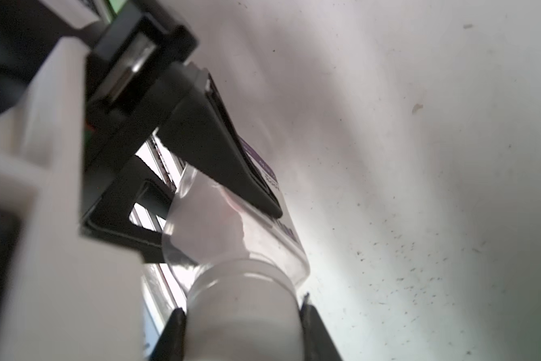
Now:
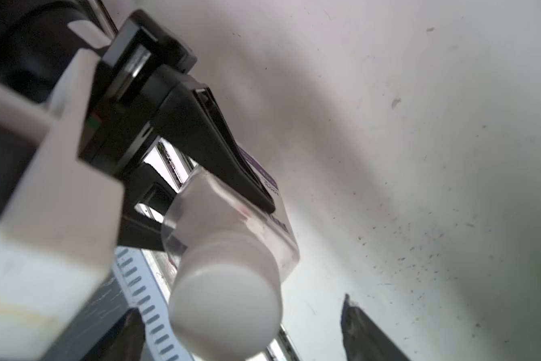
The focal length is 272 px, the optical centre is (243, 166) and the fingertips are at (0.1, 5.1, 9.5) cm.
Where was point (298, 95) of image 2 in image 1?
[308, 85]
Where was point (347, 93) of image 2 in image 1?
[364, 91]
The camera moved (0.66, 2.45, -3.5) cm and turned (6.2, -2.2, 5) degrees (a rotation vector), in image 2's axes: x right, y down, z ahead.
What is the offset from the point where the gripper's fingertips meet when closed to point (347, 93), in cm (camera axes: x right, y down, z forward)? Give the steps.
Same point in image 1: (364, 91)
Lens distortion: small
Without the rotation = (364, 91) rotated by (-6.2, 2.2, -5) degrees = (368, 110)
Shift in x = 368 - 347 = 21 px
Pixels from centre = 368 - 243 = 125 px
Depth = (focal length * move right - pixels from centre * move ahead) / shift = (272 * 0.66 - 125 * (-3.5)) / 21 = (179.52 - (-437.5)) / 21 = 617.02 / 21 = 29.4 cm
Right of the camera ~ 11.2 cm
Down from the camera ~ -7.3 cm
Offset = (right, down, depth) - fingertips = (11.2, -7.3, 29.4) - (0.1, 5.1, 9.5) = (11.1, -12.4, 19.9) cm
Is that point where the fingertips would close? no
